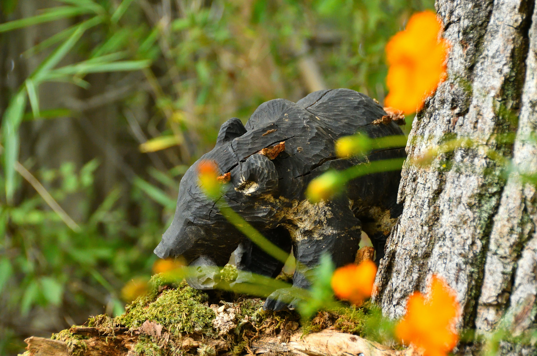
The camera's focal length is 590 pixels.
What's the depth of the orange flower seen at <415, 62> in this frame? I need it in centimetres. Roughly is fine. Just the number.
34
What's the depth of the point at <463, 93> in this frame? I need it in centimetres. Roughly is fine. Just the number.
33
What's the depth of the point at <316, 215> in this frame? I need it in centimetres. Roughly is fine. Just the number.
37
What's the depth of the point at <443, 150> in this frame? I need it in centimetres. Roughly is fine. Just the number.
33
What's the depth of the point at <449, 274> in this frame? I need it in centimetres. Roughly is fine. Just the number.
33
